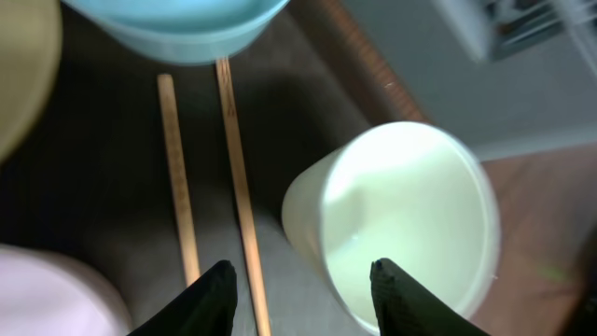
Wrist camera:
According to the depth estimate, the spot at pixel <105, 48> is one hundred fifty-five millimetres from the camera.
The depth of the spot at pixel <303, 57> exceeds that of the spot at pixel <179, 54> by forty-three millimetres.
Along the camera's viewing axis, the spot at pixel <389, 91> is two hundred eight millimetres out.
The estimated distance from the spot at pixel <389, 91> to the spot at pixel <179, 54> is one hundred thirty-five millimetres.
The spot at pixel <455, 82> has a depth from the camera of one hundred eighty-seven millimetres.
